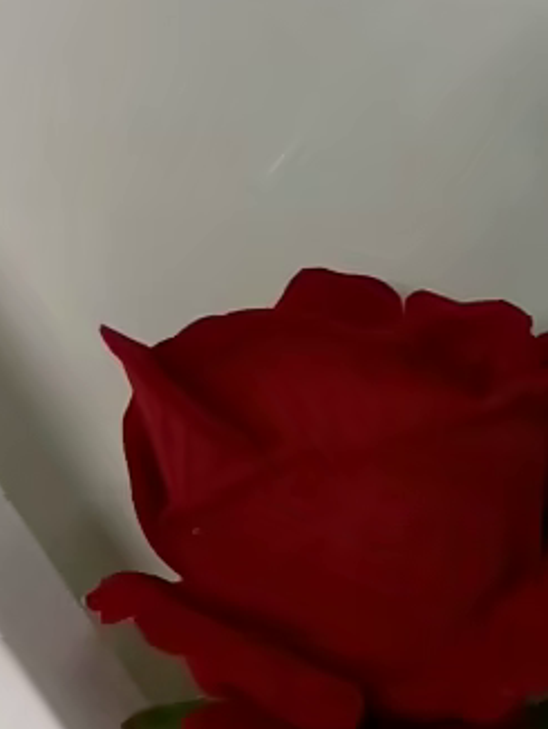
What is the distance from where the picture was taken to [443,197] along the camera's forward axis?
0.535 ft

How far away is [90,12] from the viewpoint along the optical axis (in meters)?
0.175

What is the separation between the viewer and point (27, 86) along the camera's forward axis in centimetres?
17.9

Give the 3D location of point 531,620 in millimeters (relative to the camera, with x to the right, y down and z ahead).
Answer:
(33, 33, 108)

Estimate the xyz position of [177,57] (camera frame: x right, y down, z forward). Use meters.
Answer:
(-0.017, -0.056, 0.172)

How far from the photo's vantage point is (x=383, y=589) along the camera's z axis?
0.114 m

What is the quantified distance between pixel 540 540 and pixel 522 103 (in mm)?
81

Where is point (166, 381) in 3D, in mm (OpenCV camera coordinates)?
(-15, 3, 123)

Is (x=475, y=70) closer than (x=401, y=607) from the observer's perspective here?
No

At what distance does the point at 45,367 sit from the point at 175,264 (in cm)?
3.4

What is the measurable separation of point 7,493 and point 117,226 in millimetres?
60

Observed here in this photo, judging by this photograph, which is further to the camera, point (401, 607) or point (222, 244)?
point (222, 244)

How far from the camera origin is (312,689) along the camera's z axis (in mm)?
118

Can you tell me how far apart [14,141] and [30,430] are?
0.184ft

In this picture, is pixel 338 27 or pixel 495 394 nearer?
pixel 495 394

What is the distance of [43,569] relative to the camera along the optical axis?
182mm

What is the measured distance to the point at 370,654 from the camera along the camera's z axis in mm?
116

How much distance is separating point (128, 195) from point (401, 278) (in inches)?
2.14

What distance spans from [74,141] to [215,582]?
3.77 inches

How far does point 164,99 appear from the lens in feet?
0.569

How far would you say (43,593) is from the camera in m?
0.179
